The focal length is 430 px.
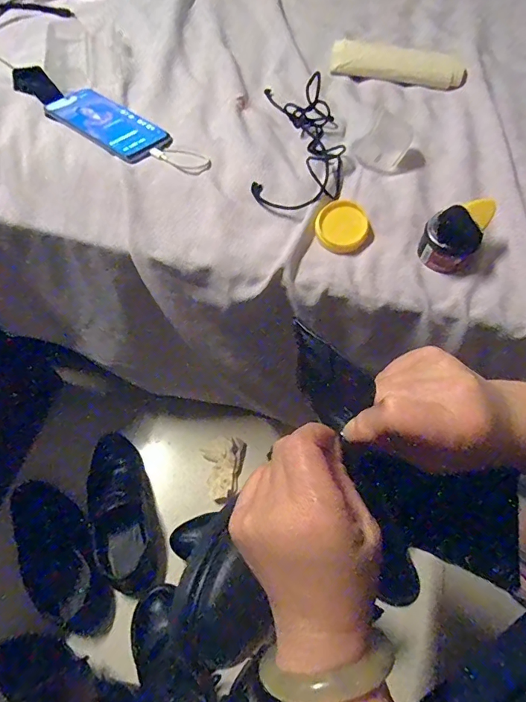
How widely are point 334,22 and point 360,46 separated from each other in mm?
137

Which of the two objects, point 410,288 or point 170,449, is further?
point 170,449

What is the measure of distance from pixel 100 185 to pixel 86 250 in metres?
0.077

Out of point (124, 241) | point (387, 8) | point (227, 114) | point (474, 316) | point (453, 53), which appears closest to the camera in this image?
point (474, 316)

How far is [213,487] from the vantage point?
0.791 m

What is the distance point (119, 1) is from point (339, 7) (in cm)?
36.6

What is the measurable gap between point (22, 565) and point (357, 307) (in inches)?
26.51

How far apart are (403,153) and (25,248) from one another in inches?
18.58

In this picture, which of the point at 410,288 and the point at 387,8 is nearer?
the point at 410,288

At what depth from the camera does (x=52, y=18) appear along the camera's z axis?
65.5 centimetres

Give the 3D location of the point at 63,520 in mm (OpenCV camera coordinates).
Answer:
(-347, 295, 746)

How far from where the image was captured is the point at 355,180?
499 mm

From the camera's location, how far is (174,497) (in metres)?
0.794

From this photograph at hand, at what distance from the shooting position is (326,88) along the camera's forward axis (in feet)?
1.942

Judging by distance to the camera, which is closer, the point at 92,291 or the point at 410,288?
the point at 410,288

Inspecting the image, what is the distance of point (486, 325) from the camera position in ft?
1.437

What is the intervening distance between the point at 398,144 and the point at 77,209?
0.378m

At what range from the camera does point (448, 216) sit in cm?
41.6

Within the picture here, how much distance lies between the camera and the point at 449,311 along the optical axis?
442 millimetres

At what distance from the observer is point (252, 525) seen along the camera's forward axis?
0.229 meters

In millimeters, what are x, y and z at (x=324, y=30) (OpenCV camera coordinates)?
(95, -494, 660)

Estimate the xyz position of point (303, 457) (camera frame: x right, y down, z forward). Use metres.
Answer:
(0.021, 0.056, 0.225)

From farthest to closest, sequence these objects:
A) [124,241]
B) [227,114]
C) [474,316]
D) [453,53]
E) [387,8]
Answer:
[387,8], [453,53], [227,114], [124,241], [474,316]
